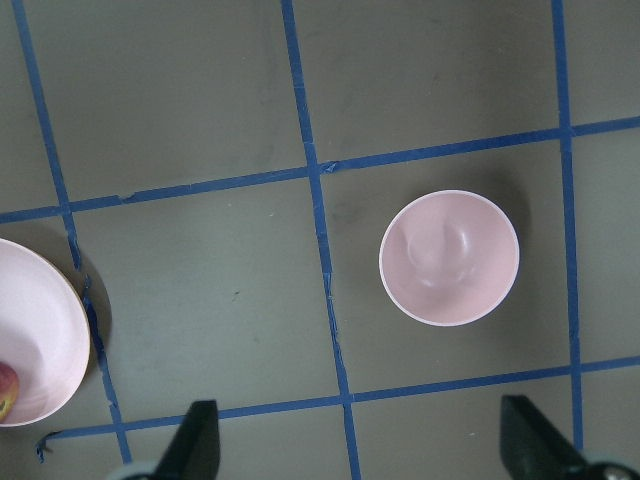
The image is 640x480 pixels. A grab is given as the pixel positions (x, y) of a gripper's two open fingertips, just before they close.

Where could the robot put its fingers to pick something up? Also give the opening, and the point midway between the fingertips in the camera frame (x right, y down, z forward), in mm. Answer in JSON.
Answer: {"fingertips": [[415, 335], [419, 265]], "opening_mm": 68, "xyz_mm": [90, 55, 433]}

